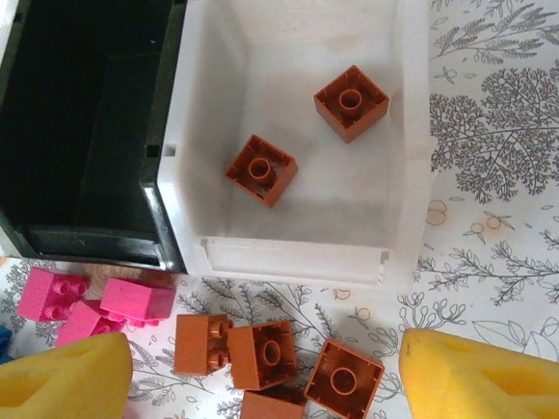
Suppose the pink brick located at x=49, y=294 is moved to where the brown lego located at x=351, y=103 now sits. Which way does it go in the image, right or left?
right
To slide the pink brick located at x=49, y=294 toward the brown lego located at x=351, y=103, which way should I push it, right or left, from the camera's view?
right
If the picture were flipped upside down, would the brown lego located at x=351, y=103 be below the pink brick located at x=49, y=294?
yes
